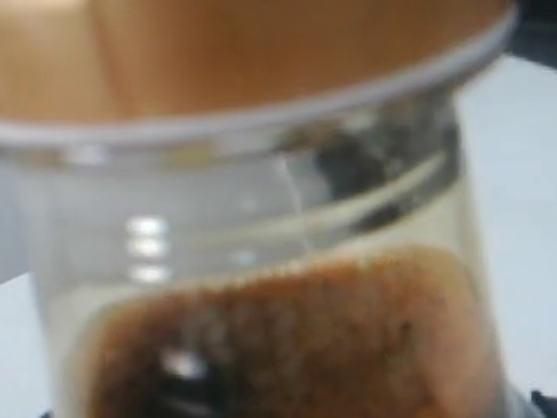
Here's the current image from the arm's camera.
1. Depth estimate for the spot at pixel 538,292, please. Give it in millimetres.
I'd say 394 mm.
2. Depth estimate for the spot at pixel 546,381, please. Give it in millimetres.
I'd say 337 mm.
3. Depth estimate for the spot at pixel 522,132, please. Give it in millimetres.
I'd say 564 mm.
4. Depth estimate for the spot at pixel 455,112, please. Give it in millimetres.
I'd say 601 mm.
5. Depth estimate for the spot at pixel 10,330, please. Give it in millimetres.
I'd say 424 mm.
6. Depth estimate for the spot at pixel 544,289, please. Give it in millimetres.
I'd say 394 mm.
7. How far back from the lens is the spot at pixel 487,109, in millimetres?
Maybe 606 mm.
